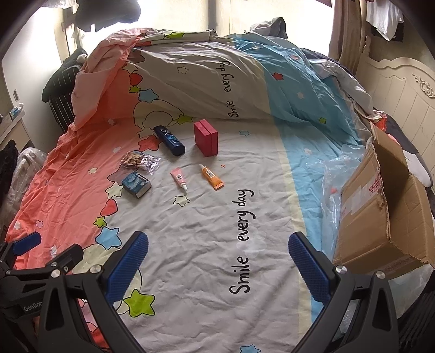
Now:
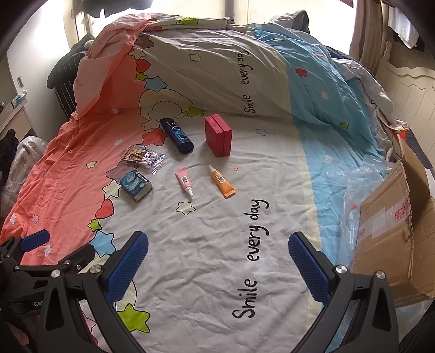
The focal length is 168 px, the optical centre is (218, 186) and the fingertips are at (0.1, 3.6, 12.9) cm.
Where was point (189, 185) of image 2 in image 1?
[183, 181]
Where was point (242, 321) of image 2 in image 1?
[238, 296]
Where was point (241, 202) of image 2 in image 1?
[229, 192]
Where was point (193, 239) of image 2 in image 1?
[189, 226]
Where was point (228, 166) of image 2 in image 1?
[216, 163]
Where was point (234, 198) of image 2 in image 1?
[223, 189]
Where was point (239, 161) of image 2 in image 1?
[226, 159]
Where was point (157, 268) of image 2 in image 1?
[159, 253]
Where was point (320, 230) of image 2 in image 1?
[302, 212]
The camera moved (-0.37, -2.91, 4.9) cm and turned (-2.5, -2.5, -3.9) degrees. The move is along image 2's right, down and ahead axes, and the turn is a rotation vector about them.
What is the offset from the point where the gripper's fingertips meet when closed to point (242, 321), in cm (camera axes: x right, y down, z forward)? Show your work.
In image 1: (238, 296)
Lens distortion: too large to triangulate
Estimated depth ≈ 18.8 cm
Right of the camera ≈ 3.6 cm
Down from the camera ≈ 20.3 cm
Offset = (right, down, depth) - fingertips = (3.6, 20.3, 18.8) - (0.1, 3.6, 12.9) = (3.5, 16.7, 5.9) cm
Between the fingers? no
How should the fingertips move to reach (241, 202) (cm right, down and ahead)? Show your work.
In image 1: (229, 192)
Lens distortion: small
Corrected for the turn = (229, 192) rotated by (2.5, 2.5, 3.9) degrees = (236, 186)
Disparity in y = 186 - 202 = -16 px
Pixels from centre = 186 - 186 = 0 px
Depth = (focal length · move down - pixels from centre · move ahead) / disparity = (168 · (-2.91) - 0 · 4.9) / (-16) = (-488.88 - 0) / (-16) = -488.88 / (-16) = 30.6 cm
Right of the camera = (x - centre x) · depth / focal length = (241 - 218) · 30.6 / 168 = 4.2 cm
Down from the camera = (y - centre y) · depth / focal length = (202 - 186) · 30.6 / 168 = 2.9 cm
Offset = (right, down, depth) - fingertips = (4.2, 2.9, 30.6) - (0.1, 3.6, 12.9) = (4.1, -0.7, 17.7) cm
Between the fingers? no
